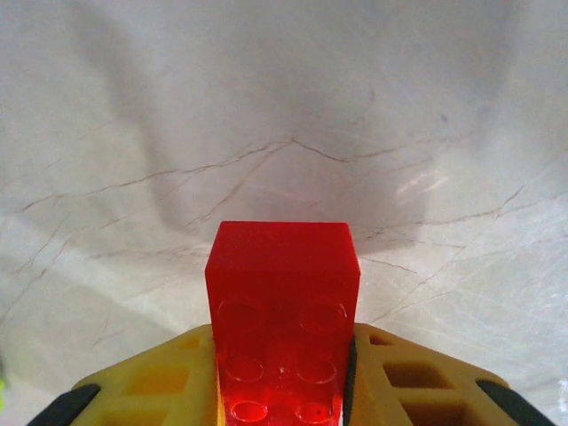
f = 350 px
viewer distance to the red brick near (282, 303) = 3.0 inches
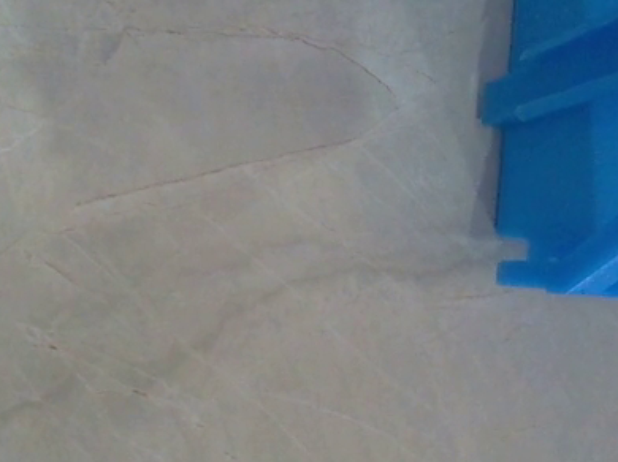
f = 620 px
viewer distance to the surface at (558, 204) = 7.8 inches
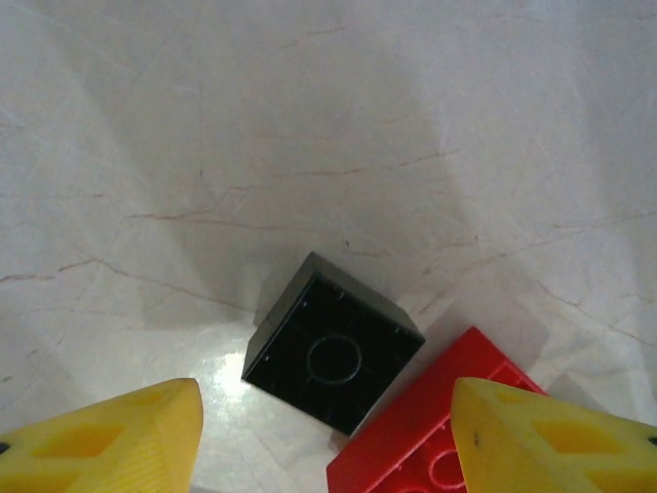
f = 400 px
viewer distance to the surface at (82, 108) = 3.9 inches
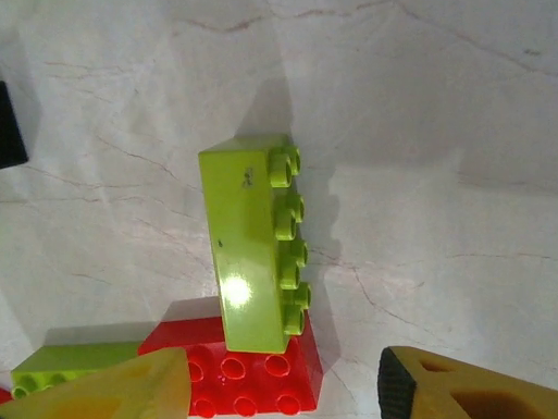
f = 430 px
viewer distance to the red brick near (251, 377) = 5.9 inches
